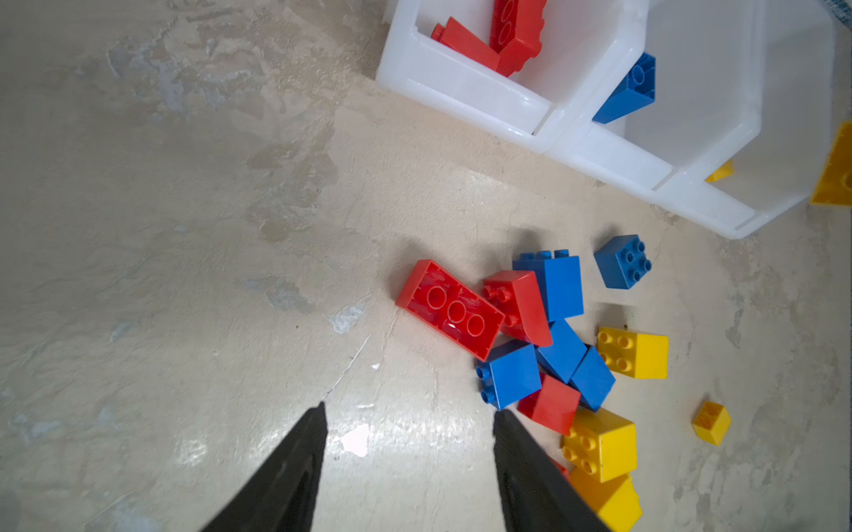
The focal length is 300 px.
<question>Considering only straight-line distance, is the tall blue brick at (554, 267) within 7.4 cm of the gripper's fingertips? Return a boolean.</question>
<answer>false</answer>
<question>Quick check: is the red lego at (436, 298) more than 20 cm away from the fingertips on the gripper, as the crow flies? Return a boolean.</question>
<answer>false</answer>
